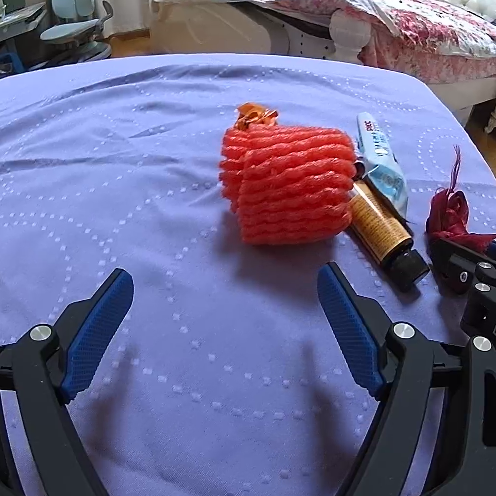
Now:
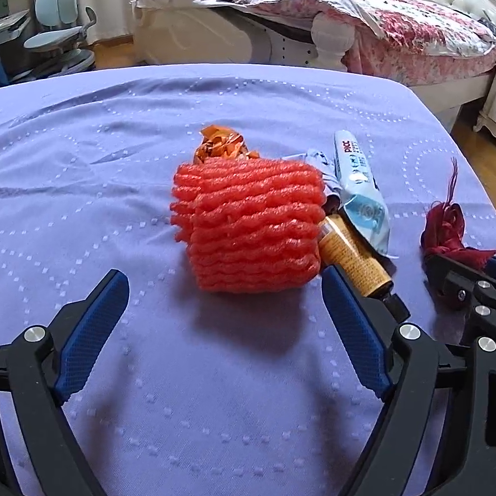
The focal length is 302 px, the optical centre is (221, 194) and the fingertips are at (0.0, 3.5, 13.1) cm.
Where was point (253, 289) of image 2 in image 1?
[292, 238]
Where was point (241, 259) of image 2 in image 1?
[284, 207]
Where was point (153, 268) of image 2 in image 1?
[196, 227]
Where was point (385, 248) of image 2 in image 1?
[404, 214]
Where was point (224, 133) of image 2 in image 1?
[259, 109]
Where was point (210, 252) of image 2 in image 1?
[257, 202]
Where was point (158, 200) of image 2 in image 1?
[199, 168]
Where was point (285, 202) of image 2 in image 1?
[323, 157]
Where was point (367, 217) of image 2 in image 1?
[388, 185]
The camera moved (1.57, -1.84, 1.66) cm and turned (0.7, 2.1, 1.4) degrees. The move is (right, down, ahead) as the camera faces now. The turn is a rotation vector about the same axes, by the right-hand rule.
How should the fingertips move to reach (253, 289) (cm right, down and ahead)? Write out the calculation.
Same point in image 1: (292, 238)
Lens distortion: small
With the camera's turn undone = (292, 238) rotated by (-0.7, -2.1, -1.4) degrees = (282, 240)
Shift in y = 240 - 289 = -49 px
Pixels from centre = 240 - 194 = 46 px
Depth = (focal length * move down - pixels from centre * move ahead) / shift = (302 * (-1.84) - 46 * 1.66) / (-49) = (-555.68 - 76.36) / (-49) = -632.04 / (-49) = 12.9 cm
Right of the camera = (x - centre x) * depth / focal length = (253 - 221) * 12.9 / 302 = 1.4 cm
Down from the camera = (y - centre y) * depth / focal length = (289 - 194) * 12.9 / 302 = 4.1 cm
From the fingertips = (right, down, depth) - fingertips = (1.4, 4.1, 12.9) - (0.0, 3.5, 13.1) = (1.4, 0.6, -0.2) cm
Between the fingers? yes
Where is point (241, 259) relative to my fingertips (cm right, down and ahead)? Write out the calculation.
Same point in image 1: (284, 207)
Lens distortion: small
With the camera's turn undone = (284, 207) rotated by (-0.7, -2.1, -1.4) degrees = (273, 209)
Shift in y = 209 - 259 = -50 px
Pixels from centre = 209 - 194 = 15 px
Depth = (focal length * move down - pixels from centre * move ahead) / shift = (302 * (-1.84) - 15 * 1.66) / (-50) = (-555.68 - 24.9) / (-50) = -580.58 / (-50) = 11.6 cm
Right of the camera = (x - centre x) * depth / focal length = (241 - 221) * 11.6 / 302 = 0.8 cm
Down from the camera = (y - centre y) * depth / focal length = (259 - 194) * 11.6 / 302 = 2.5 cm
From the fingertips = (right, down, depth) - fingertips = (0.8, 2.5, 11.6) - (0.0, 3.5, 13.1) = (0.8, -1.0, -1.5) cm
Between the fingers? maybe
